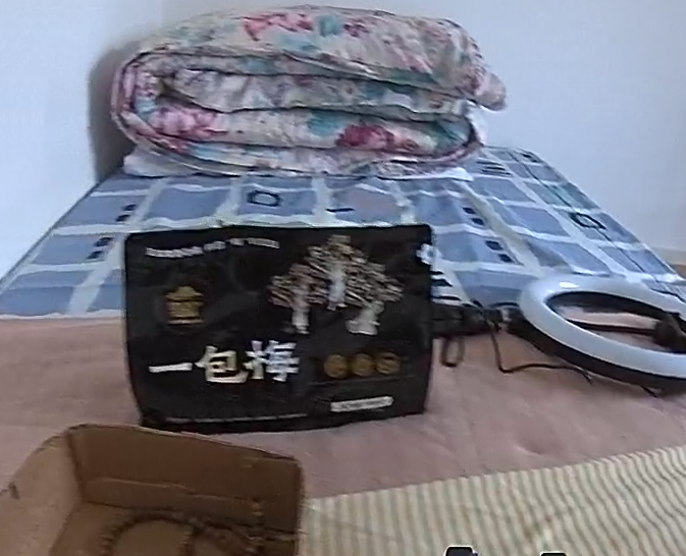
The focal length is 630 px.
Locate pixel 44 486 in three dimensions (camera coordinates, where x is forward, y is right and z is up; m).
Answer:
(0.344, -0.192, -0.114)

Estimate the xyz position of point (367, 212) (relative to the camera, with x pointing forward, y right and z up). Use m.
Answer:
(1.026, 0.037, 0.107)

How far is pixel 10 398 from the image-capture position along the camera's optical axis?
497mm

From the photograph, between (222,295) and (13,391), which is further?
(13,391)

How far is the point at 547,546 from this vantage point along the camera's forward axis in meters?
0.37

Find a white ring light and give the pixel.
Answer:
(626, 328)

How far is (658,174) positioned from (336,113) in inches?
44.03

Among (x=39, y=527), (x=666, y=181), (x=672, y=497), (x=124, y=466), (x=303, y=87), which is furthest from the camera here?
(x=666, y=181)

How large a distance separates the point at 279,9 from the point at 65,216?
0.55 m

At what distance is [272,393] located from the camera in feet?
1.55

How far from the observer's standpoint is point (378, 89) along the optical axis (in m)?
1.17

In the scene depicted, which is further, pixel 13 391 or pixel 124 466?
pixel 13 391

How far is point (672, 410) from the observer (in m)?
0.52

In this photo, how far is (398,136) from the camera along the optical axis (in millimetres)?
1217

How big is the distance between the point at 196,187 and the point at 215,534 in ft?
2.77

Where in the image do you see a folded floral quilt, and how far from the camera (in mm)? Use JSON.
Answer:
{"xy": [304, 90], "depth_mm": 1162}

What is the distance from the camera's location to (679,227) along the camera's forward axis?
1.83 meters

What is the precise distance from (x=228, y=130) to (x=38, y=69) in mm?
409

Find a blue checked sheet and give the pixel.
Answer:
(334,215)

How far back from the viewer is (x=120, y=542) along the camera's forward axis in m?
0.35
